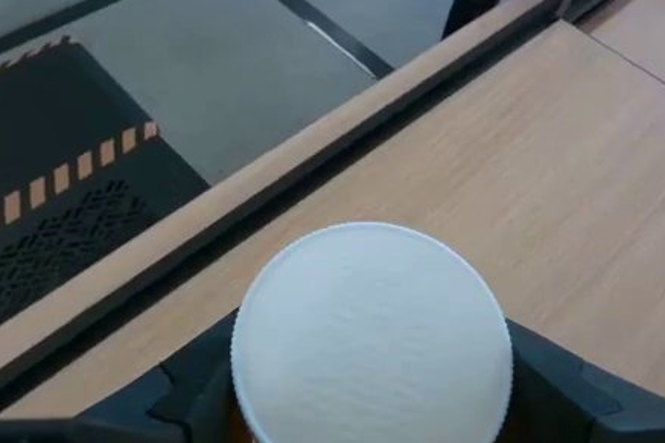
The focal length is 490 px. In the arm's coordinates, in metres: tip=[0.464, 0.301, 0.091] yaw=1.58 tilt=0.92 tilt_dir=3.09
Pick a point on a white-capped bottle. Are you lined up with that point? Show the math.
White-capped bottle: pixel (372, 360)
Going straight down, the gripper lands at: (353, 325)
Gap right in the image ~ -0.002 m
Gap up in the image ~ -0.017 m
Image right, in the arm's axes = (cos(yaw), sin(yaw)) = (cos(1.58), sin(1.58)) = (-0.009, 1.000)
Image up, in the arm's axes = (-sin(yaw), cos(yaw)) = (-1.000, -0.009)
Move = gap right * image right + gap up * image up = -0.002 * (-0.009, 1.000) + (-0.017) * (-1.000, -0.009) = (0.017, -0.002) m
New position = tip + move = (0.464, 0.301) + (0.017, -0.002) = (0.481, 0.299) m
Distance to move = sqrt(0.017**2 + (-0.002)**2) = 0.017 m
Lined up (within 0.02 m)? 0.017 < 0.02, so yes
